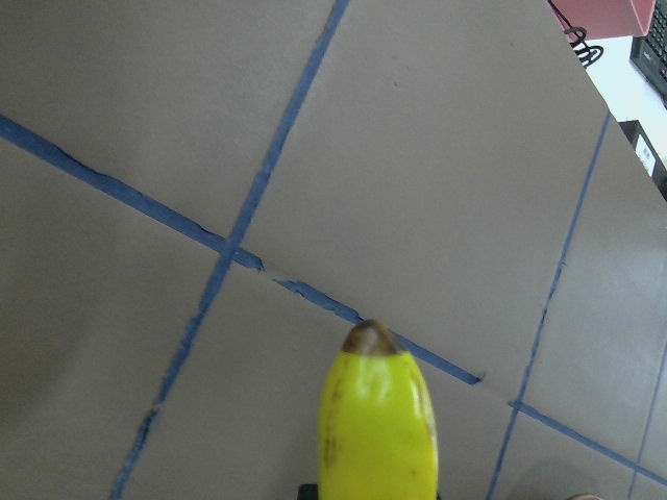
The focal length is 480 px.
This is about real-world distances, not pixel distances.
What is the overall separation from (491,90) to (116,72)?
34.9cm

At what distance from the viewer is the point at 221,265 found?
31.7cm

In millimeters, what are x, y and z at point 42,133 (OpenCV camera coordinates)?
(-152, -62, 252)

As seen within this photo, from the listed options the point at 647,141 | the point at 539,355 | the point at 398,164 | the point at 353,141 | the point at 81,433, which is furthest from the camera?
the point at 647,141

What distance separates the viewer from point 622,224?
679 mm

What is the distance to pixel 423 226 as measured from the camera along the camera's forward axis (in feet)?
1.420

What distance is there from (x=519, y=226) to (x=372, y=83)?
244 millimetres

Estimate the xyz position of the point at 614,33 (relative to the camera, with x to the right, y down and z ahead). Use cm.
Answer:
(40.0, -31.3, 68.8)

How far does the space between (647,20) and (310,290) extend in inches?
26.93

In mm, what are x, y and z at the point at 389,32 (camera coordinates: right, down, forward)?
(45, -178, 391)

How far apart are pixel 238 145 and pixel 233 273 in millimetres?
85

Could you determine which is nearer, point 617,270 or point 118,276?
point 118,276

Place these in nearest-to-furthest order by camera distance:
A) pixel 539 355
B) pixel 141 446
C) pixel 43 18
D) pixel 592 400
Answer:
pixel 43 18 < pixel 141 446 < pixel 539 355 < pixel 592 400

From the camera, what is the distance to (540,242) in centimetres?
55.1

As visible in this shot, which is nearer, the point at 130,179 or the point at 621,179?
the point at 130,179

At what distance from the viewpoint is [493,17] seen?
470 mm

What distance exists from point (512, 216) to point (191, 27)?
1.202ft

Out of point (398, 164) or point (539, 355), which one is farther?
point (539, 355)

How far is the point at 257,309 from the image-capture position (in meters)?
0.336

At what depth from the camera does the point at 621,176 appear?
66.9cm

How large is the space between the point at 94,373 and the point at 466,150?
36.1cm

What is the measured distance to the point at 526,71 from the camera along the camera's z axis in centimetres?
51.1

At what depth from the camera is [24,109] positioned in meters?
0.246
